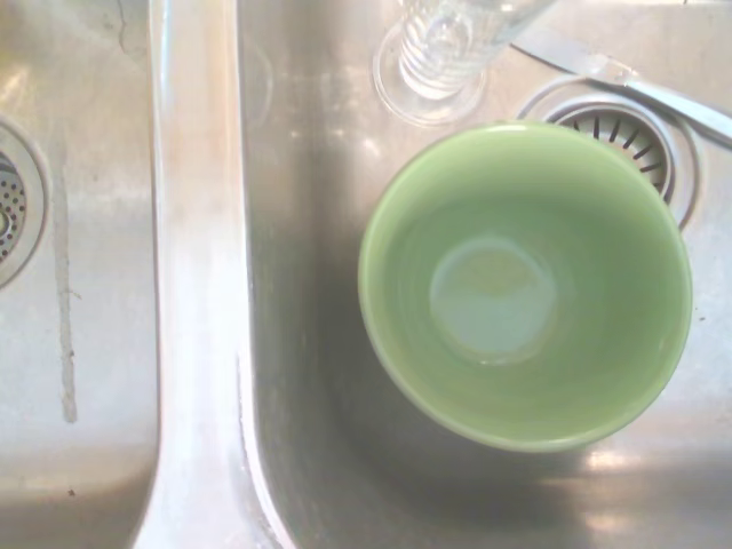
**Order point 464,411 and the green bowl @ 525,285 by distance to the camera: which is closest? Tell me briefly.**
The closer one is point 464,411.

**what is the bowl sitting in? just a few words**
in a metal sink

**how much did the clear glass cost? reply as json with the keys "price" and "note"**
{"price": null, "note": "can't tell what the glass cost from a photo"}

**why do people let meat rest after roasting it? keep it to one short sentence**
resting helps the meat hold on to its juices when you cut it.

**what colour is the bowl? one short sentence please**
the bowl is light green.

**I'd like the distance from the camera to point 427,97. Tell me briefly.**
42.2 cm from the camera.

